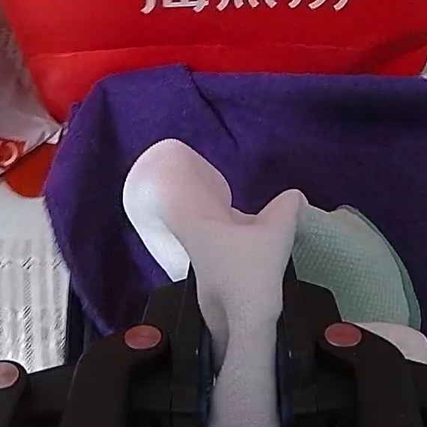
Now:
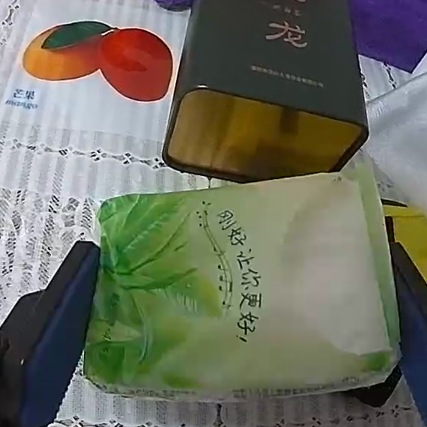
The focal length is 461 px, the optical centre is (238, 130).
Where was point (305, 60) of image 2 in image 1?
out of view
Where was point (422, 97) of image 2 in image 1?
out of view
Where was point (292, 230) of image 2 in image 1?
out of view
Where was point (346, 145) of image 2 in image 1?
out of view
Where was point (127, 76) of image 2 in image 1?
out of view
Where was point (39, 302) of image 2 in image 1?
on the gripper
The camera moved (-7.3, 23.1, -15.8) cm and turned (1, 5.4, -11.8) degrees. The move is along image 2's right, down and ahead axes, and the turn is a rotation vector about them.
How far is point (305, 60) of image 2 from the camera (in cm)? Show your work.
In image 1: out of view, so can't triangulate
Depth ≈ 19.1 cm
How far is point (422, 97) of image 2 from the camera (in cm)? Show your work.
In image 1: out of view, so can't triangulate
Depth ≈ 22.5 cm
